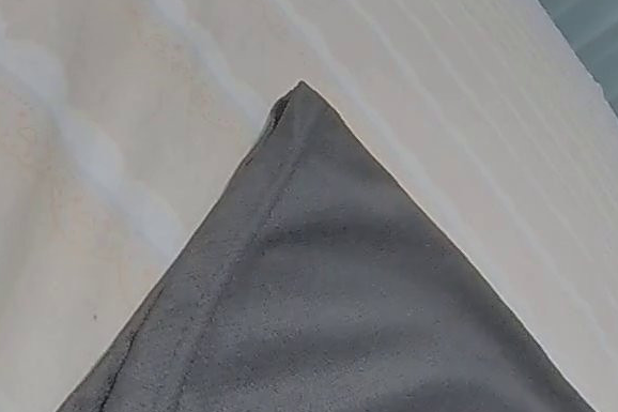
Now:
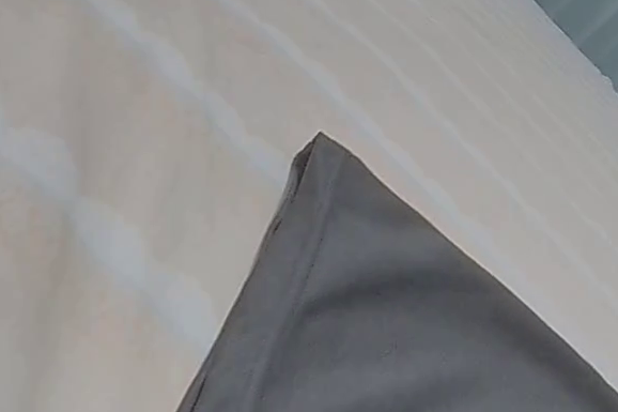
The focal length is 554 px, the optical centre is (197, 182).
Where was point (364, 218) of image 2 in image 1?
[333, 167]
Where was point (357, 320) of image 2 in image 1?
[314, 257]
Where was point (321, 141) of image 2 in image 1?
[301, 90]
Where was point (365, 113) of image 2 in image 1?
[349, 75]
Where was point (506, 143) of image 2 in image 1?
[483, 125]
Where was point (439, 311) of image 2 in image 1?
[394, 264]
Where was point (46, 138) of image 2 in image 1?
[41, 51]
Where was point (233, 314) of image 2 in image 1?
[198, 233]
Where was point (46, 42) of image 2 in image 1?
out of view
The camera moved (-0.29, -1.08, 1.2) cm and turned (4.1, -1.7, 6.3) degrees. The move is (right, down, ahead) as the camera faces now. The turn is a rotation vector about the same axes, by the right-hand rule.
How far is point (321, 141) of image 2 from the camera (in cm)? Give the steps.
In image 1: (301, 90)
Lens distortion: small
With the camera's turn undone = (301, 90) rotated by (-4.1, 1.7, -6.3) degrees = (308, 118)
Disparity in y = 118 - 141 = -23 px
Pixels from centre = 118 - 182 = -64 px
Depth = (focal length * move down - pixels from centre * move ahead) / disparity = (554 * (-1.08) - (-64) * 1.2) / (-23) = (-598.32 - (-76.8)) / (-23) = -521.52 / (-23) = 22.7 cm
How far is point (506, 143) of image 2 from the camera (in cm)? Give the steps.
In image 1: (483, 125)
Lens distortion: too large to triangulate
Depth by eye ~ 37.0 cm
